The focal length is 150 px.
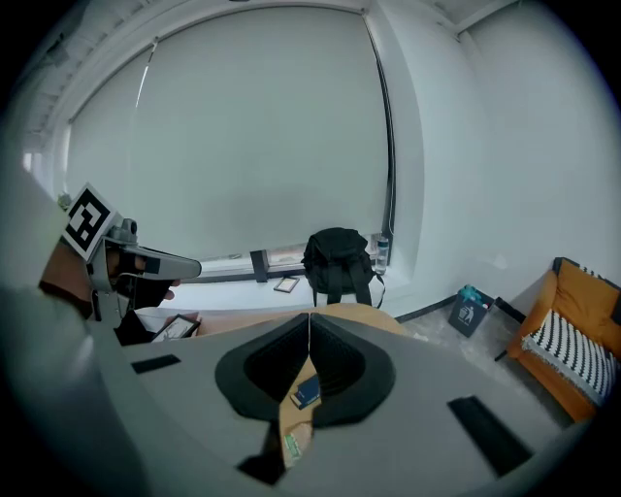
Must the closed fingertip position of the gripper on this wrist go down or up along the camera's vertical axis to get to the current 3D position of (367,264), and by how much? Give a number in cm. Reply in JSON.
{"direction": "down", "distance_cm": 4.7}

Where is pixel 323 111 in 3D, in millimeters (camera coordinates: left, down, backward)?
(-65, -746, -640)

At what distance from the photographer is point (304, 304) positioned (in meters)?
0.710

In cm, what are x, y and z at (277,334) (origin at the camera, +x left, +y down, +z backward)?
(1.9, 5.1, -7.5)

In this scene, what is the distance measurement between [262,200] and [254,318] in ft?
1.908

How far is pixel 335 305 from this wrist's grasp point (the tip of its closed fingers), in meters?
0.543

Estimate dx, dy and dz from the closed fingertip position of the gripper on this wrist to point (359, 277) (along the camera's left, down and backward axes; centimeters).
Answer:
(-25.0, 10.7, -61.3)

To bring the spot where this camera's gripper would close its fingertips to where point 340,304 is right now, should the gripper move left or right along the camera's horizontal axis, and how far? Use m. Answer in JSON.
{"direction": "right", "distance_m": 0.129}

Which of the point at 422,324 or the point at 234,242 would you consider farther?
the point at 422,324

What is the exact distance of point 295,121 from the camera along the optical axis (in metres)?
0.639

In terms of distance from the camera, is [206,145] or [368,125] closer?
[206,145]

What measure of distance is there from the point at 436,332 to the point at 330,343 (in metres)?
1.244

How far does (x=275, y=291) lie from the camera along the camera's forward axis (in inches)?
32.09

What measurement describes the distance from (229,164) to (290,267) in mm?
720

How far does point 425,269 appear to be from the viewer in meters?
0.774

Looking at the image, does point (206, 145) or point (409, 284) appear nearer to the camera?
point (206, 145)

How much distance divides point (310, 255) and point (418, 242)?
2.008 ft

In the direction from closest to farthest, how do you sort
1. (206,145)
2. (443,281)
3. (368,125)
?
(206,145) < (368,125) < (443,281)

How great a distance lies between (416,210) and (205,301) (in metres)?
1.309

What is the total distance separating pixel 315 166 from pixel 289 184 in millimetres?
176

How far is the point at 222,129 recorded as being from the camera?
1.913ft

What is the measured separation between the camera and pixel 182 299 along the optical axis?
0.707 meters

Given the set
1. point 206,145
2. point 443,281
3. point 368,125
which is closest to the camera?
point 206,145

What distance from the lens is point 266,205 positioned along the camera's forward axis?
0.757 metres

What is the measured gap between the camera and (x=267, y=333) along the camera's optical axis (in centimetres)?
7.5

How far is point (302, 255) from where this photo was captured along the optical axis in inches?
40.20

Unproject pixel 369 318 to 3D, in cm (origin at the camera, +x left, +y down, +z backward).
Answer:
(-21.9, 28.0, -50.6)
